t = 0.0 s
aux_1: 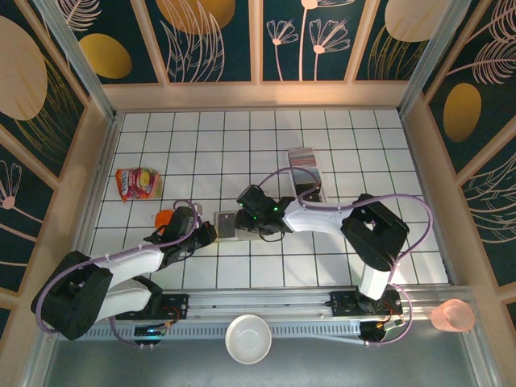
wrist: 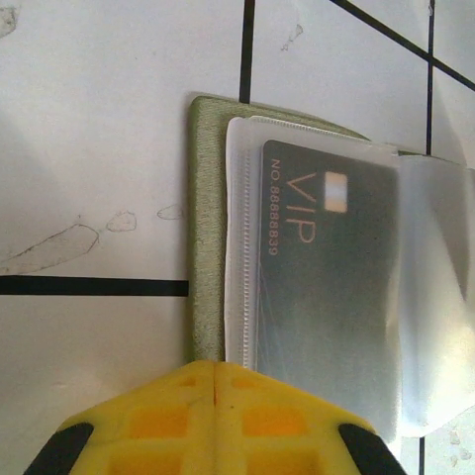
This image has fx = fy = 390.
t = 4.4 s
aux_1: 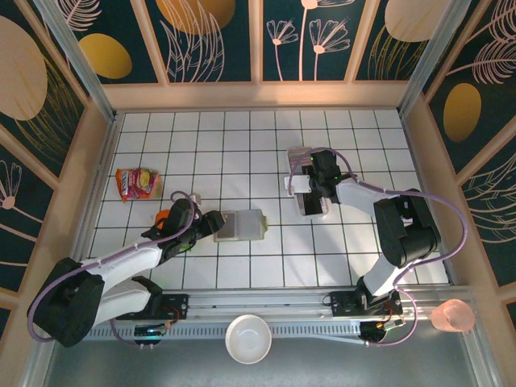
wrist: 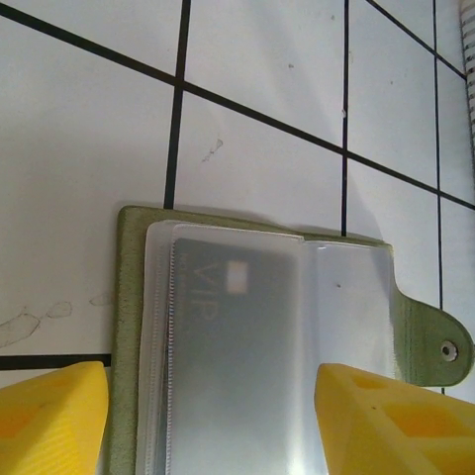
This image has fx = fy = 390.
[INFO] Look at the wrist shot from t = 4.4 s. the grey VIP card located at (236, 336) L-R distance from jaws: 0.009 meters to the right
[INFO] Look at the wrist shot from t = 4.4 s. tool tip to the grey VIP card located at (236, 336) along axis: 0.038 meters
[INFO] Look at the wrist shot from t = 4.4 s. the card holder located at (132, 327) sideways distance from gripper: 0.024 meters to the left
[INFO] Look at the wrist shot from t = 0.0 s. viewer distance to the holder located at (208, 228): 0.099 meters
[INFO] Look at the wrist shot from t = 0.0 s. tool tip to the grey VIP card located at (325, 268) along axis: 0.025 meters
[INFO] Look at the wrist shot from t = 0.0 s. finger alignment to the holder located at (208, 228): 0.000 meters to the left; 0.031 meters up
